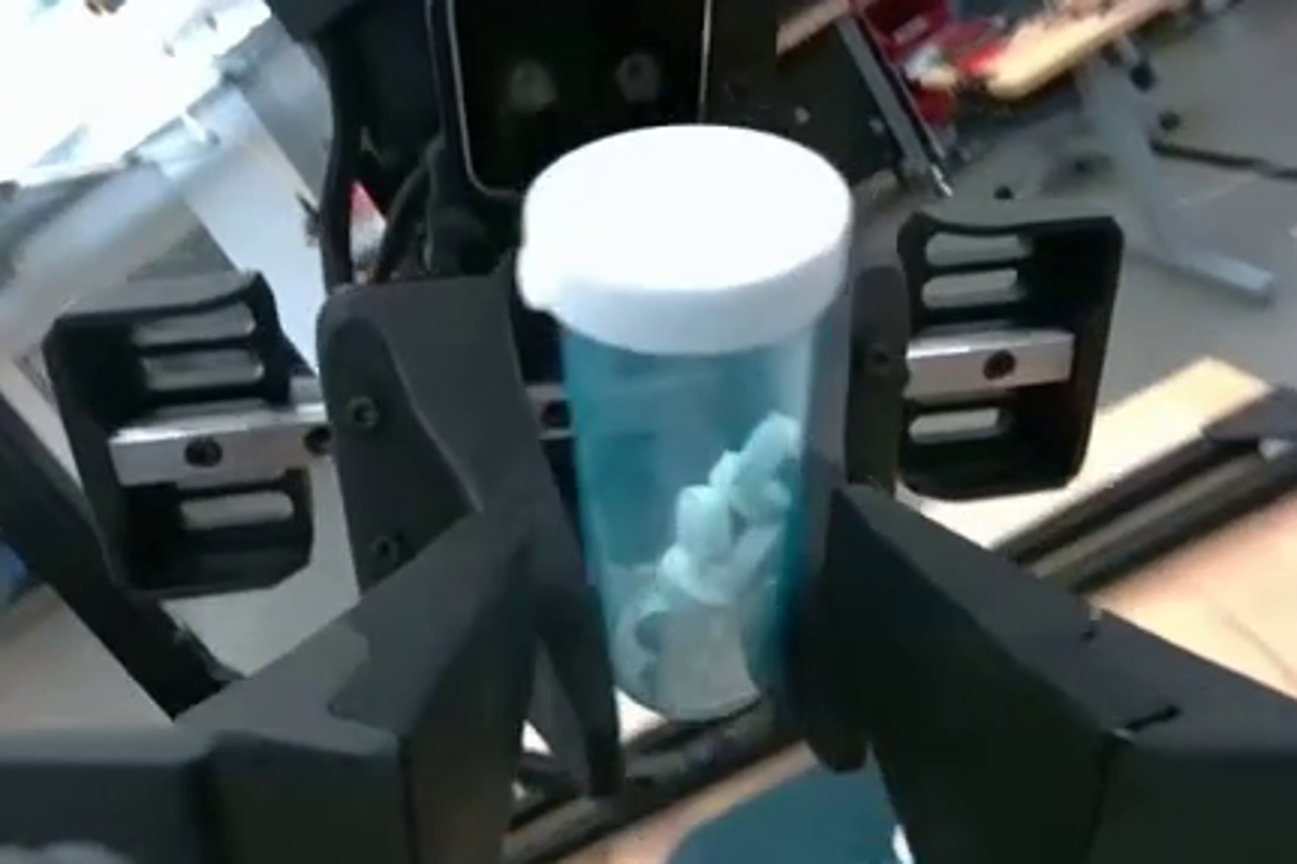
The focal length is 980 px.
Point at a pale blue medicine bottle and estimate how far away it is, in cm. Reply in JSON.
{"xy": [687, 218], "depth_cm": 8.1}
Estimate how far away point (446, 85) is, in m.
0.167
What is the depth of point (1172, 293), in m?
2.499
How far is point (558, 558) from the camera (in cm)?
11.0
